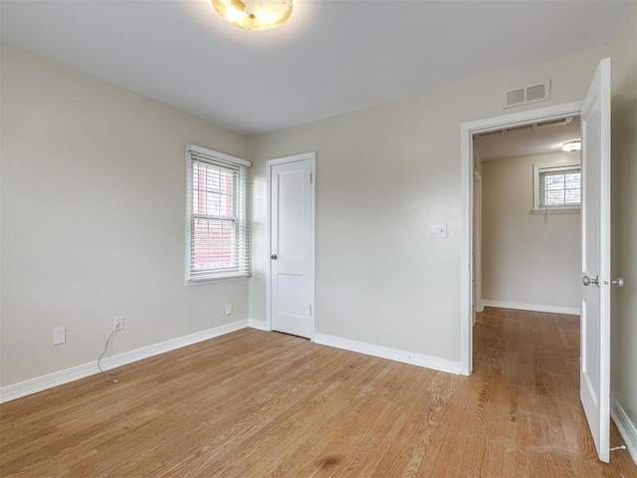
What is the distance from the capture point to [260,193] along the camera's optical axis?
13.3 feet

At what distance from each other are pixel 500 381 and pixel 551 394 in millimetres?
335

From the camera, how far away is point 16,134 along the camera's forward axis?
2.25 m

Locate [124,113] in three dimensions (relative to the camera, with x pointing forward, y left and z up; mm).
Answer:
(2869, 1739, 1131)

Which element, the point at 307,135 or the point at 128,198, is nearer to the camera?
the point at 128,198

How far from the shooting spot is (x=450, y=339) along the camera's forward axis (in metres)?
2.78

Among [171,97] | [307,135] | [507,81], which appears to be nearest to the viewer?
[507,81]

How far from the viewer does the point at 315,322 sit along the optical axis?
11.8ft

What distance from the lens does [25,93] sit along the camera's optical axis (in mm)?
2297

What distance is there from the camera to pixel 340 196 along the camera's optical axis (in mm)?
3416

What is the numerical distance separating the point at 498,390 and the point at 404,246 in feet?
4.41

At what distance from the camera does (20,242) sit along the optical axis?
7.46ft

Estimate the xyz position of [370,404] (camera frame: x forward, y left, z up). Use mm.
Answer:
(2209, -361, -1146)

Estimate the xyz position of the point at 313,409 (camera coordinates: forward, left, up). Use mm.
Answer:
(2143, 37, -1145)

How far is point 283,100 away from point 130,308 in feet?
7.92

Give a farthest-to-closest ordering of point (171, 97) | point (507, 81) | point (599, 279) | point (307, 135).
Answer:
point (307, 135) > point (171, 97) > point (507, 81) > point (599, 279)

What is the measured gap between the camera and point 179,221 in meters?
3.34

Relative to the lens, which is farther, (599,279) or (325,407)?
(325,407)

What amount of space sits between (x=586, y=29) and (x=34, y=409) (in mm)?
4364

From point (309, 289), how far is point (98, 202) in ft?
7.17

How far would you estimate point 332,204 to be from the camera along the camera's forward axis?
347 centimetres

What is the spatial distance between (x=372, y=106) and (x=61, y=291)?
316 cm

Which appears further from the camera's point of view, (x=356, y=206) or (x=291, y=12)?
(x=356, y=206)
